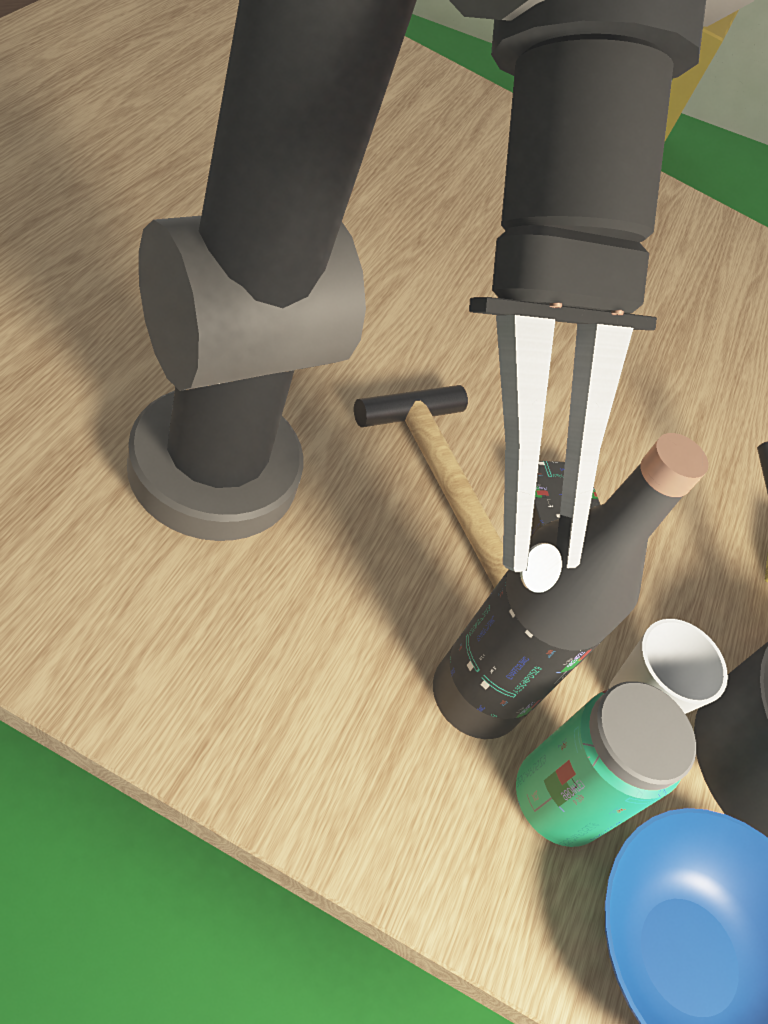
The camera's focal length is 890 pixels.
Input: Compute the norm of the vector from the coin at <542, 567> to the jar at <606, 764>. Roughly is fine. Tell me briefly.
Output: The distance from the coin at <542, 567> to the jar at <606, 764> is 22 cm.
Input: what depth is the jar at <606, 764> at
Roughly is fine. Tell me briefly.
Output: The jar at <606, 764> appears at a camera distance of 56 cm.
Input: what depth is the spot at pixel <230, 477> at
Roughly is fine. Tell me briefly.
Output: The spot at pixel <230, 477> lies at roughly 69 cm from the camera.
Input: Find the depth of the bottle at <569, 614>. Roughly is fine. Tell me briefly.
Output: The camera sees the bottle at <569, 614> at a depth of 53 cm.
